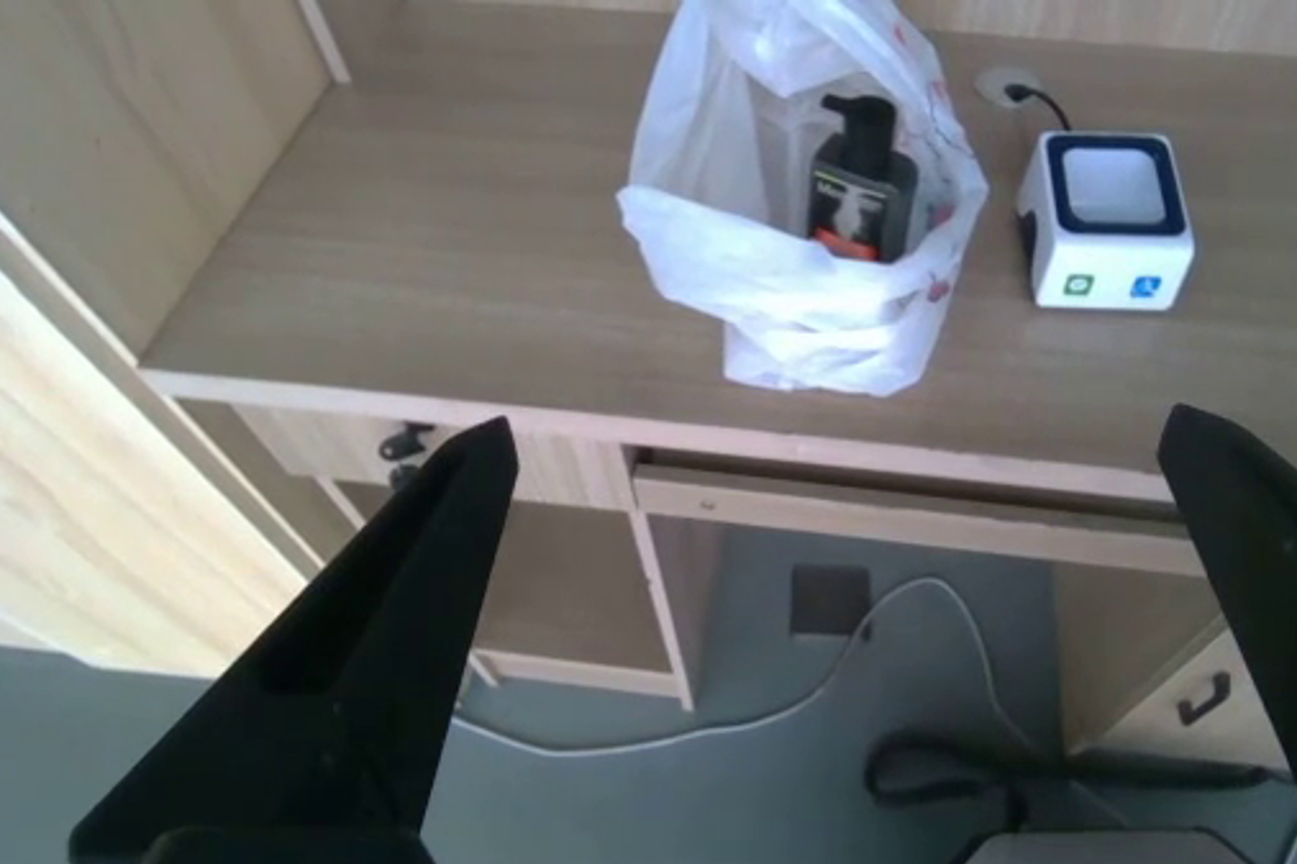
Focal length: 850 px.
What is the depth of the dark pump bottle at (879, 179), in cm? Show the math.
Real size ≈ 6.3 cm
Endpoints: (814, 168), (915, 186)
Size in pixels = √((915 - 814)² + (186 - 168)²) = 103 px
Distance = focal length · real size / size in pixels = 850 · 6.3 / 103 = 52.0 cm
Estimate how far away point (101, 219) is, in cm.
52.9
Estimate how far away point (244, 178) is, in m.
0.65
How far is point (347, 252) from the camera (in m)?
0.62
